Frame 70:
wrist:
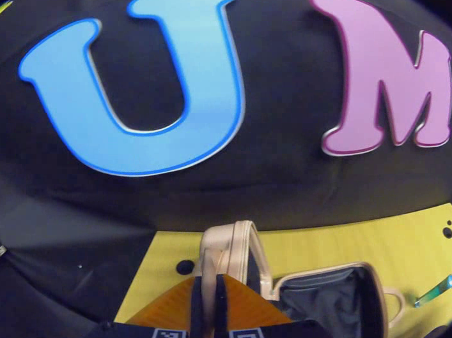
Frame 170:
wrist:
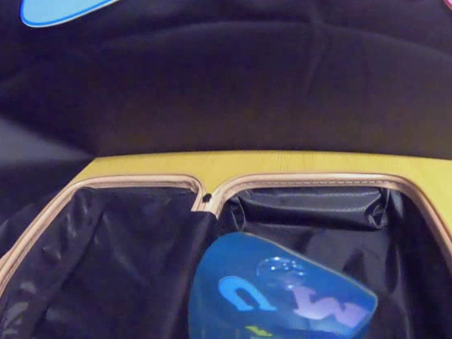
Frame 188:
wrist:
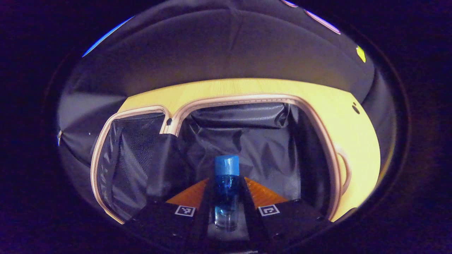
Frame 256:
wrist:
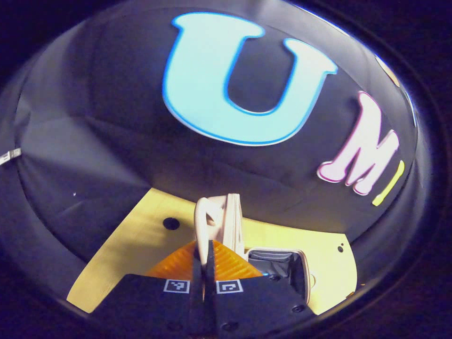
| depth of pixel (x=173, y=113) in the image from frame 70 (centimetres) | 24.7 |
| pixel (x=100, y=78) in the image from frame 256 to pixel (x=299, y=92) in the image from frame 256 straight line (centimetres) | 42.8 |
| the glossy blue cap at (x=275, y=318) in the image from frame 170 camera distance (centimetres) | 7.9 |
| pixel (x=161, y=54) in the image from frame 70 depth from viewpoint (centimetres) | 19.7 |
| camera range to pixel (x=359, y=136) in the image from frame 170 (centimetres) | 38.8 |
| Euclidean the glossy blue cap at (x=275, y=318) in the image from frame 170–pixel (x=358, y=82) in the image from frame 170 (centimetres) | 34.7 |
